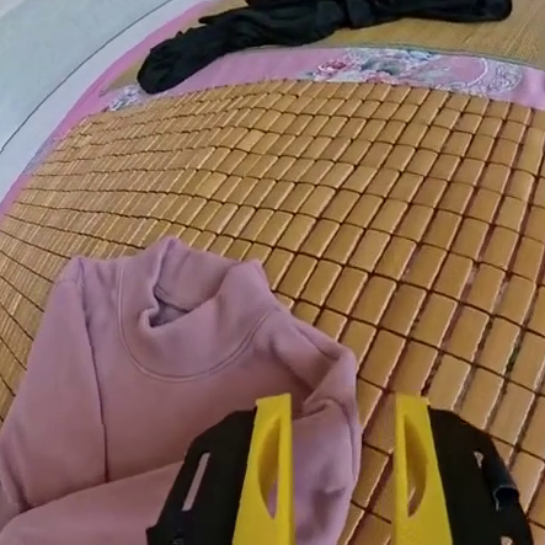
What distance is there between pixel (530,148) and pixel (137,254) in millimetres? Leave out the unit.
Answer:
445
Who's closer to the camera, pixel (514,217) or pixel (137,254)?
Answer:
pixel (514,217)
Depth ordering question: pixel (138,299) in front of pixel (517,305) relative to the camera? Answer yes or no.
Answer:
no
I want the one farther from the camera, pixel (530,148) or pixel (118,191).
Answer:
pixel (118,191)
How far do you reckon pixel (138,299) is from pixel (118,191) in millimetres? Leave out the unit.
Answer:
266
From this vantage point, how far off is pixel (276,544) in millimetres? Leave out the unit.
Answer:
55
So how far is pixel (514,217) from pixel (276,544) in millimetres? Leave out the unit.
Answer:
313
